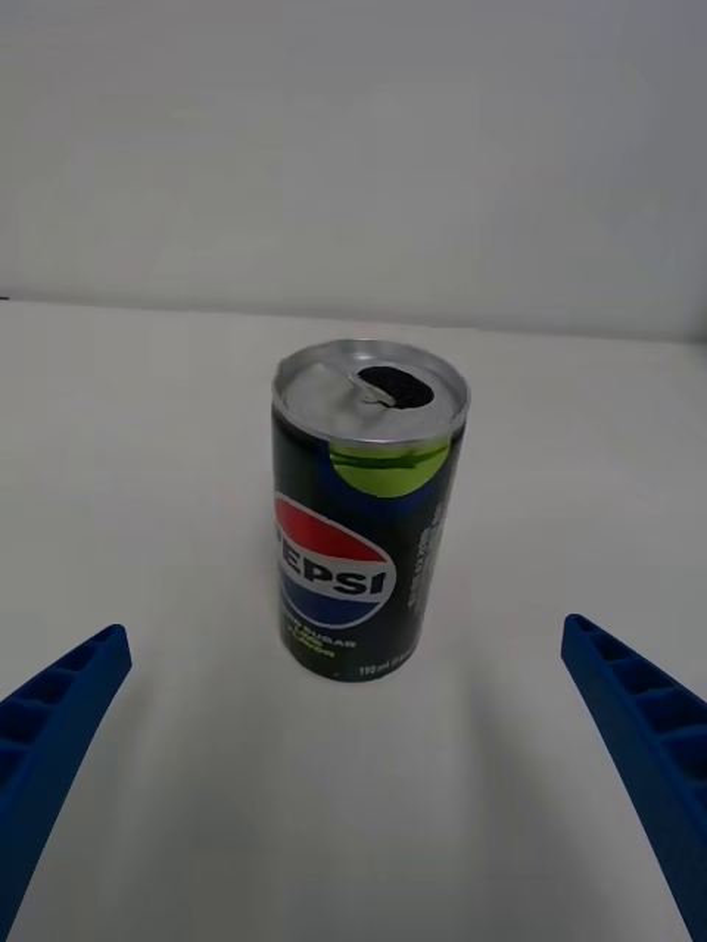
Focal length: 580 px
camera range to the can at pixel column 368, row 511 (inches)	5.7
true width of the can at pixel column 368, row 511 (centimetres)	4.9
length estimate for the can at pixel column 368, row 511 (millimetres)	111
